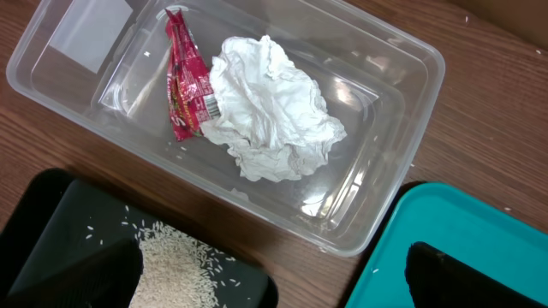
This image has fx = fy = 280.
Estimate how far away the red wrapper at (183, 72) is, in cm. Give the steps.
Physical size ≈ 4.1 cm
Edge pixels: (168, 76), (205, 67)
Apparent size = √((205 − 168)² + (76 − 67)²) = 38 px
Distance = focal length × physical size / apparent size = 280 × 4.1 / 38 = 30.2 cm
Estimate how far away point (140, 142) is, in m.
0.316
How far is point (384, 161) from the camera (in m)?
0.317
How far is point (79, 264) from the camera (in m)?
0.071
